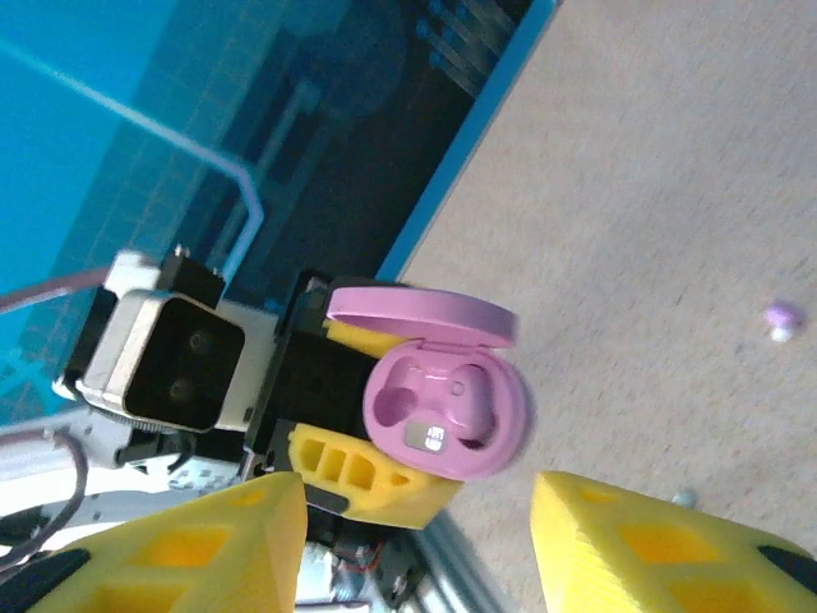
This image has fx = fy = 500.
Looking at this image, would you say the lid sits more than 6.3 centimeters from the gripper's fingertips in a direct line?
nope
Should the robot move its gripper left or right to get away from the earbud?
left
